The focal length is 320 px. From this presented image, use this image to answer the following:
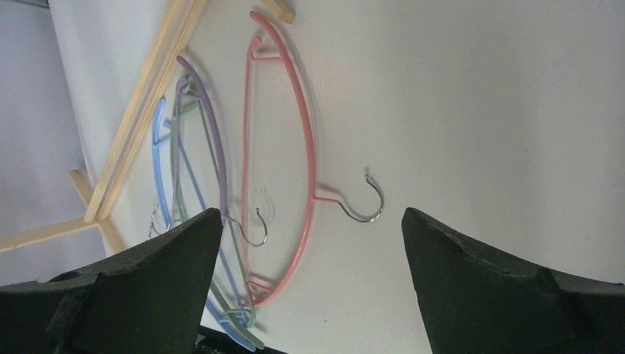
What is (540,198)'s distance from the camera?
266mm

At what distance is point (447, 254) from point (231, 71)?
39.1 cm

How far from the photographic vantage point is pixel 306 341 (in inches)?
17.34

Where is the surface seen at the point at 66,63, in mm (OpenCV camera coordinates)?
(-519, -237, 657)

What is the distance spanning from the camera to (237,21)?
0.399m

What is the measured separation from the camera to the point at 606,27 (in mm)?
226

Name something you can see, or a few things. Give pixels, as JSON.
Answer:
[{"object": "pink hanger", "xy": [310, 158]}]

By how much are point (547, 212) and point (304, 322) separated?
0.321m

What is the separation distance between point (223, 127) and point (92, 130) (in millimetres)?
390

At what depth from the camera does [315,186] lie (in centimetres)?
38.4

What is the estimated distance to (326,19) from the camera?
33.7 cm

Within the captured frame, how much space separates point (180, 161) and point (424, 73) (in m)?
0.393

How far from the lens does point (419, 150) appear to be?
31.2cm

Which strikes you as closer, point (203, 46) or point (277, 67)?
point (277, 67)

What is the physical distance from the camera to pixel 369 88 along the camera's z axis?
0.326 metres

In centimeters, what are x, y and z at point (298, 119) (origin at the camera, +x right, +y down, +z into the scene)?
(-2.0, -6.9, 37.8)

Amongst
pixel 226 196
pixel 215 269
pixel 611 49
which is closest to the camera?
pixel 611 49

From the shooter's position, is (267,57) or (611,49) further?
(267,57)
